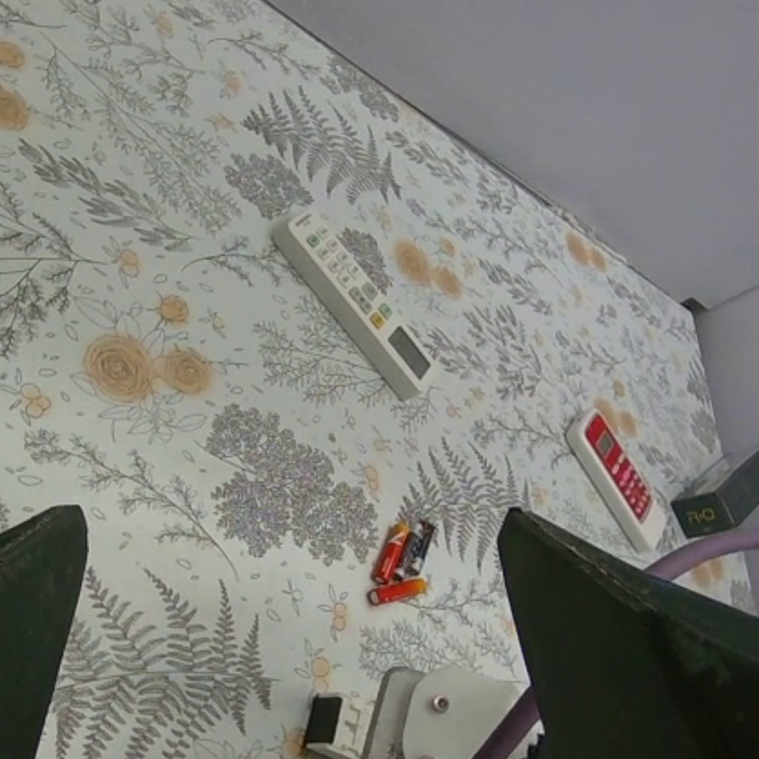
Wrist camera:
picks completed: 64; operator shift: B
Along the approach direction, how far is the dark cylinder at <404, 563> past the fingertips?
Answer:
Around 5.8 inches
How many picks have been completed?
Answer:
64 picks
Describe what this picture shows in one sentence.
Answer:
Two remote controls and a few small batteries lie on a surface with a floral and fern pattern, with dark gripper fingers at the edges of the view.
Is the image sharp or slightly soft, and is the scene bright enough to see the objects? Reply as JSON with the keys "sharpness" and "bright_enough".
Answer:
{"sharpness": "slightly soft", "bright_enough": true}
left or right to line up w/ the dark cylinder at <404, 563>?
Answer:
Right
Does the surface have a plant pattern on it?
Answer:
Yes, it has flowers and ferns.
